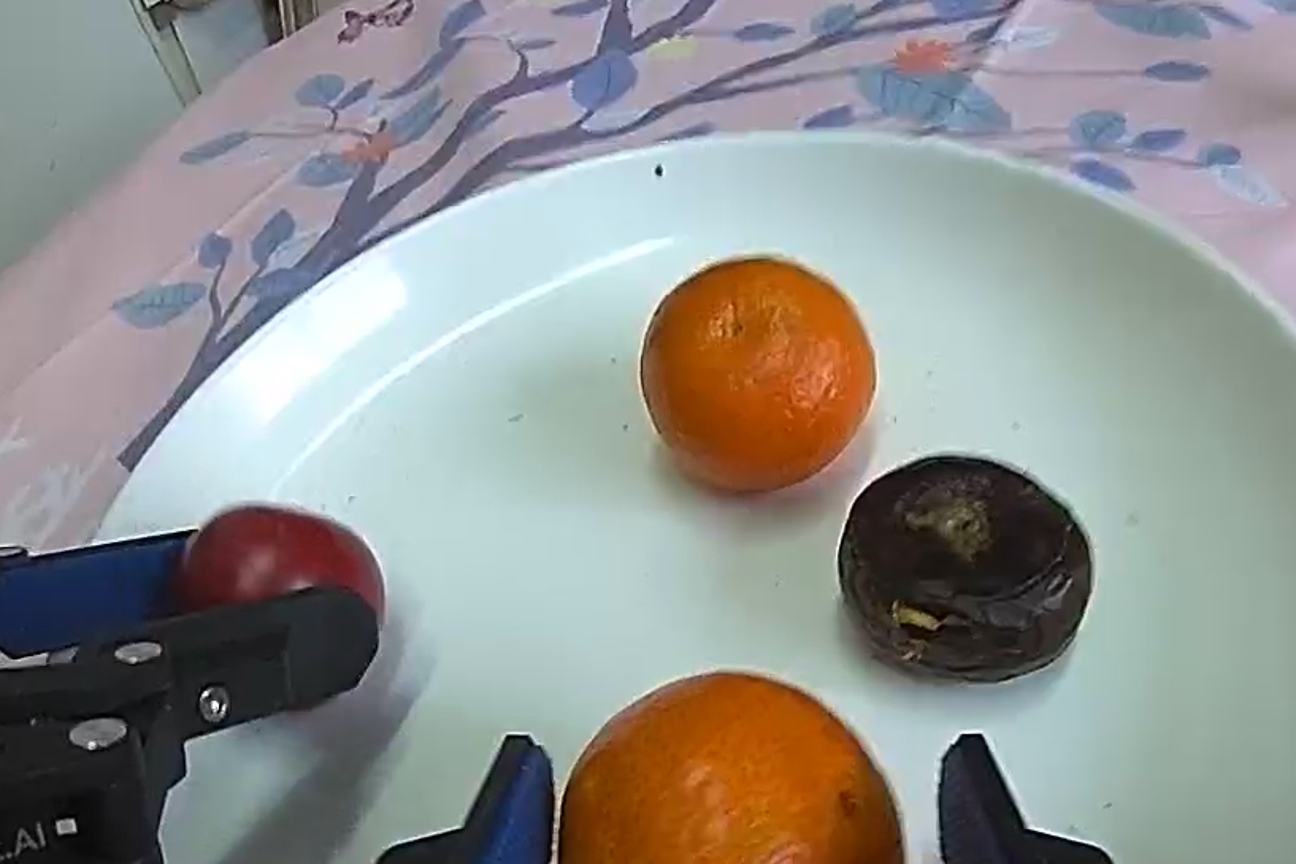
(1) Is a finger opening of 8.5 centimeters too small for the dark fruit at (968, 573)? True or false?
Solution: false
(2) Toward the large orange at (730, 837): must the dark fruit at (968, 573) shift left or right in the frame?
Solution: left
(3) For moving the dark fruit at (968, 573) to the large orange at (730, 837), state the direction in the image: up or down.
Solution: down
